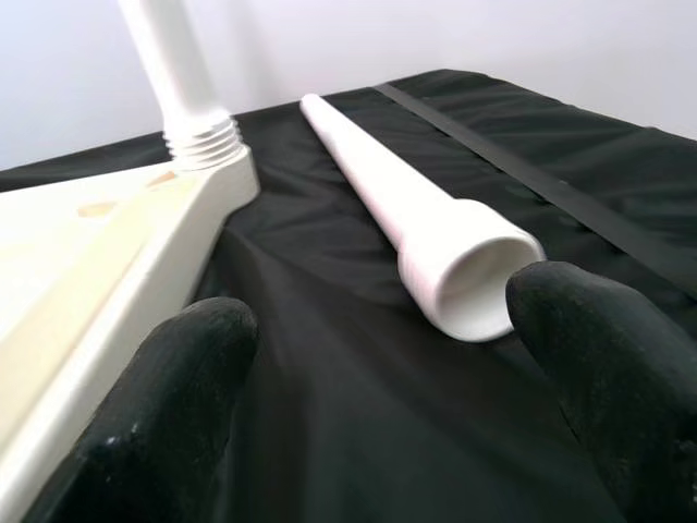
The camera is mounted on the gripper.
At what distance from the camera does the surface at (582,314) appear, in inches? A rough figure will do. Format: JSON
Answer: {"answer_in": 3}
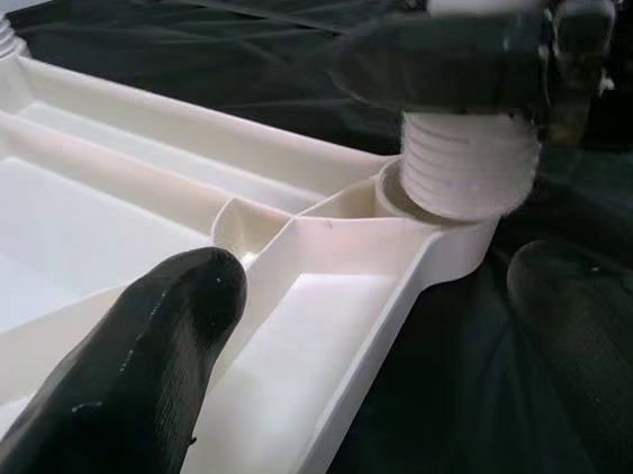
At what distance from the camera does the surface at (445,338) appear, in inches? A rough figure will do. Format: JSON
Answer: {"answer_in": 7}
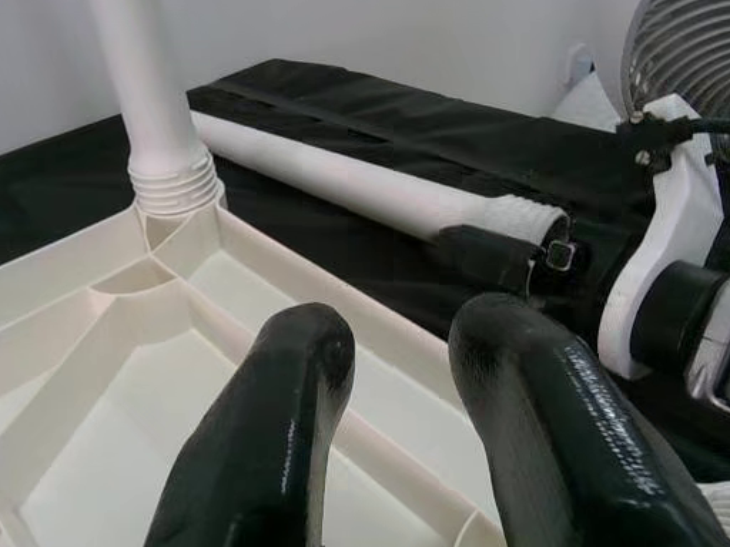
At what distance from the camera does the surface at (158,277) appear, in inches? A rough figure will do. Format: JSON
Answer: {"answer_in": 12}
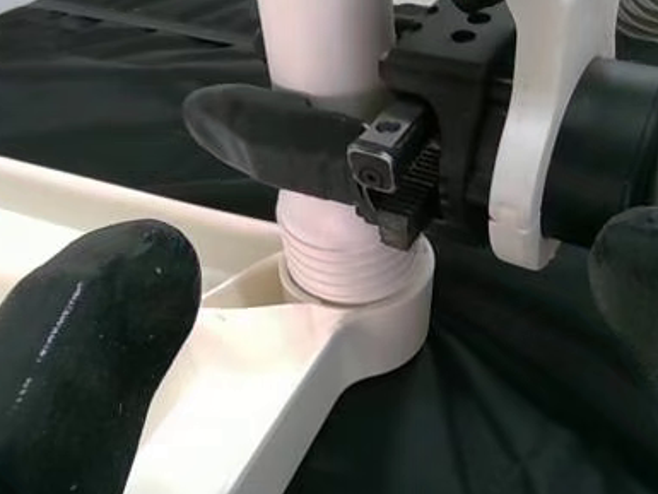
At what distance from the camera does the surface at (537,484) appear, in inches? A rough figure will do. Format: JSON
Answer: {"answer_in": 9}
